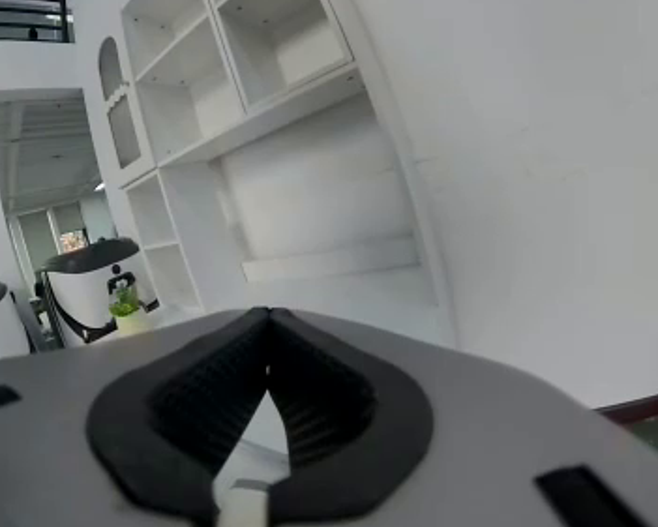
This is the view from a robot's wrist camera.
<question>closer one? the spot at pixel (269, 85) / the spot at pixel (77, 111)</question>
<answer>spot at pixel (269, 85)</answer>
<question>How far away from the viewer does the spot at pixel (100, 79) sit? (Unit: inches) Just the number.</question>
<answer>28.2</answer>
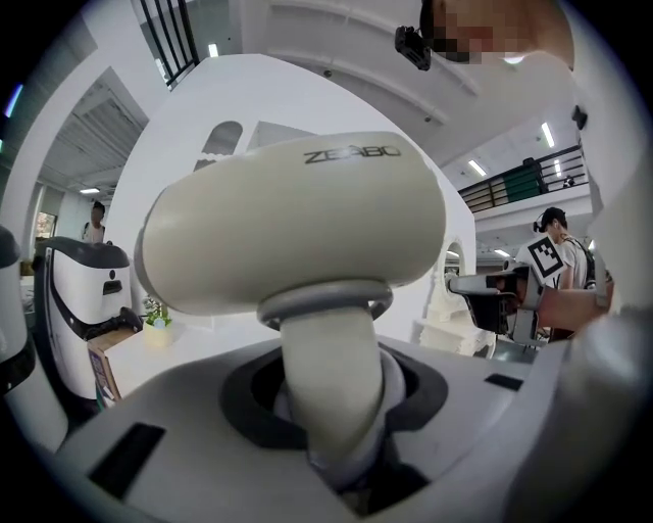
<question>closer one? the spot at pixel (436, 286) / the spot at pixel (313, 302)</question>
<answer>spot at pixel (313, 302)</answer>
<question>How far away from the viewer does the spot at pixel (364, 382) sit? (Unit: inches) Just the number.</question>
<answer>2.5</answer>
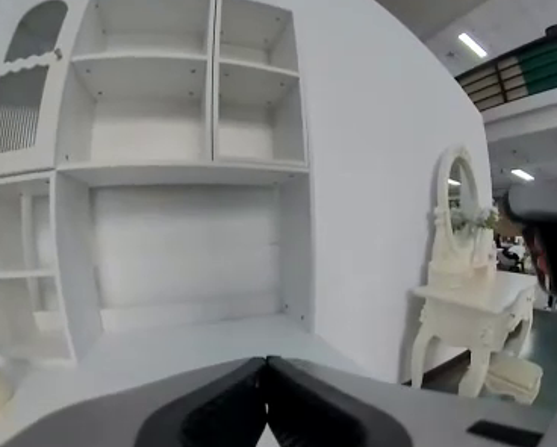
<question>closer one? the spot at pixel (466, 250) / the spot at pixel (232, 153)</question>
<answer>spot at pixel (232, 153)</answer>
<question>How far away from the viewer does the spot at pixel (426, 371) sit? (Unit: inches) Just the number.</question>
<answer>49.0</answer>
